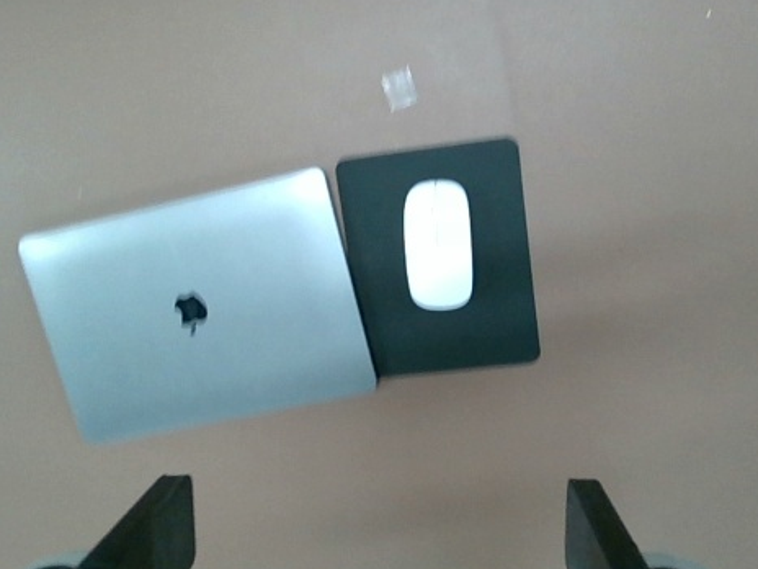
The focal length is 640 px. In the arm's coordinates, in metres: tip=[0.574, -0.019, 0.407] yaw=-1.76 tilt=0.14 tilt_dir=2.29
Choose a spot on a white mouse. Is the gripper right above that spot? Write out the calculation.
White mouse: at (436, 215)
Going straight down, the gripper lands at: (450, 232)
Offset right in the image ≈ -0.012 m
Offset up in the image ≈ 0.015 m
Image right, in the arm's axes = (cos(yaw), sin(yaw)) = (cos(-1.76), sin(-1.76)) = (-0.188, -0.982)
Image up, in the arm's axes = (-sin(yaw), cos(yaw)) = (0.982, -0.188)
Move = offset right × image right + offset up × image up = -0.012 × (-0.188, -0.982) + 0.015 × (0.982, -0.188) = (0.017, 0.009) m
Target = tip + move = (0.574, -0.019) + (0.017, 0.009) = (0.591, -0.010) m
Distance to move = √(0.017² + 0.009²) = 0.019 m
Lined up (within 0.02 m)? 0.019 < 0.02, so yes
